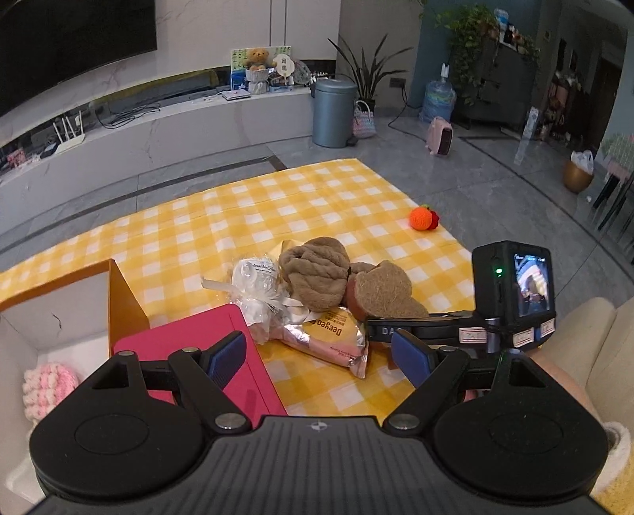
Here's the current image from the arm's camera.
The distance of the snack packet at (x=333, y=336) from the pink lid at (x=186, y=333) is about 6.4 in.
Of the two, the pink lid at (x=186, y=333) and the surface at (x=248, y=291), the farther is the surface at (x=248, y=291).
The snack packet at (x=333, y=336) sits 12.4 in from the camera.
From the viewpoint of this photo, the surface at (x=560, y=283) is 37.3 in away.
